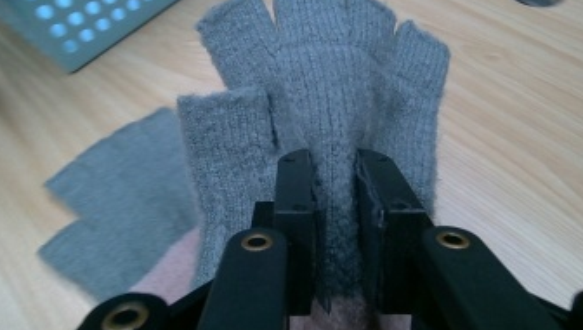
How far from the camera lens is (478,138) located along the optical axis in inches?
9.71

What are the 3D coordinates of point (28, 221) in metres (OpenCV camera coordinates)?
(-0.164, 0.035, 0.239)

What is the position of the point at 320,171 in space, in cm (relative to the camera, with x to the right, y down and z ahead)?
(0.8, 0.2, 10.7)

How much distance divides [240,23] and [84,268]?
0.554 ft

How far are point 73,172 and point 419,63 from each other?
0.225 metres

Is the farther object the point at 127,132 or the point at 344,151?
the point at 127,132

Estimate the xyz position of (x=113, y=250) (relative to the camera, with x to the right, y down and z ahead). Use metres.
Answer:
(-0.104, 0.050, 0.225)

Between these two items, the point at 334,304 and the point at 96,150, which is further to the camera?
the point at 96,150

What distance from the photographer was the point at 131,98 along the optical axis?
0.936 feet

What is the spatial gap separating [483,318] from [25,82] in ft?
1.166

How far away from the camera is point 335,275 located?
0.096 metres

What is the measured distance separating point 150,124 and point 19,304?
0.128m

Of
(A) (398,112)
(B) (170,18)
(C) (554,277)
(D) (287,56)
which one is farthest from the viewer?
(B) (170,18)

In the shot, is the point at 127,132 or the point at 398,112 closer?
the point at 398,112

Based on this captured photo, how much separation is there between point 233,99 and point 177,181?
13.2cm

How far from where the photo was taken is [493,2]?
310 mm

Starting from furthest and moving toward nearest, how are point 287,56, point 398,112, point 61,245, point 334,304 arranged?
point 61,245
point 398,112
point 287,56
point 334,304

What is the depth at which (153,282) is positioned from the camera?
21.4 cm

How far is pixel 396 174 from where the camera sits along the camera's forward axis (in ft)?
0.288

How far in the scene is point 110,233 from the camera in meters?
0.230

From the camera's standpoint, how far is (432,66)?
167mm

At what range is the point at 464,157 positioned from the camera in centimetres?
24.0
